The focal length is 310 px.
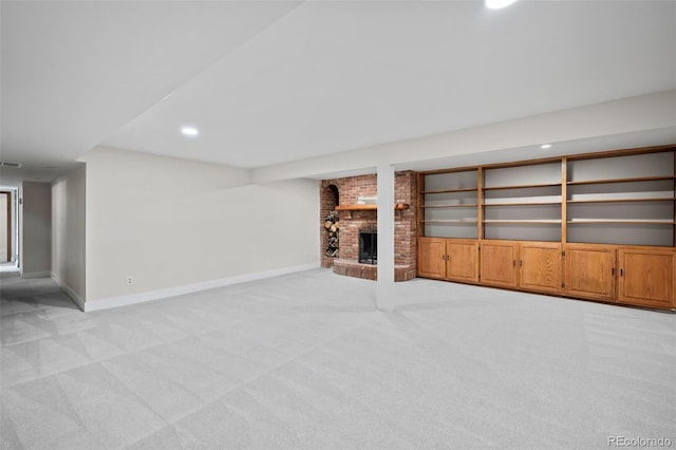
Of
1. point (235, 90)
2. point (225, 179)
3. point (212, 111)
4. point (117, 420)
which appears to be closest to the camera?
point (117, 420)

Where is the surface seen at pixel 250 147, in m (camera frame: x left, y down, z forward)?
(1.32, -1.17, 4.66)

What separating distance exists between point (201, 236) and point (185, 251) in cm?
40

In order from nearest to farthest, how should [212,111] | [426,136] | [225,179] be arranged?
[212,111]
[426,136]
[225,179]

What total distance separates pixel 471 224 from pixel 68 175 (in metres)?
7.62

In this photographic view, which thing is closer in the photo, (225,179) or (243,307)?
(243,307)

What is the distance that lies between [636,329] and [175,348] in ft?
16.9

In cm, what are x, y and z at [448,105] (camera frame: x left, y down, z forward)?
(-108, -117, 301)

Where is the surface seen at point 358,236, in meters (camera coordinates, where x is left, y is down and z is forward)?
(-0.50, 0.27, 7.56)

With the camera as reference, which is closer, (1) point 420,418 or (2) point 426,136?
(1) point 420,418

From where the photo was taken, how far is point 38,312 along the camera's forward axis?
14.3 ft

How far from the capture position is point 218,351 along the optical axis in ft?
10.00

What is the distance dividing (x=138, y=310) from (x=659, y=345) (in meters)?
6.28

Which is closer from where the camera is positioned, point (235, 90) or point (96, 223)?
point (235, 90)

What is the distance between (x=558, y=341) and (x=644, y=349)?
0.74 meters

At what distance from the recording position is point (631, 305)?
4.53 m

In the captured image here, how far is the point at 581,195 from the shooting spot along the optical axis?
5027 millimetres

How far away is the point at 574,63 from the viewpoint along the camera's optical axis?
7.40 ft

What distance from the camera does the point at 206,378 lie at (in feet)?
8.32

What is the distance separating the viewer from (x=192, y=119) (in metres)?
3.37

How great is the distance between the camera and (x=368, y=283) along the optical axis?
6230 millimetres

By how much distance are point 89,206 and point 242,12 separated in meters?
4.47

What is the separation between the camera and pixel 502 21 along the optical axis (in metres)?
1.76
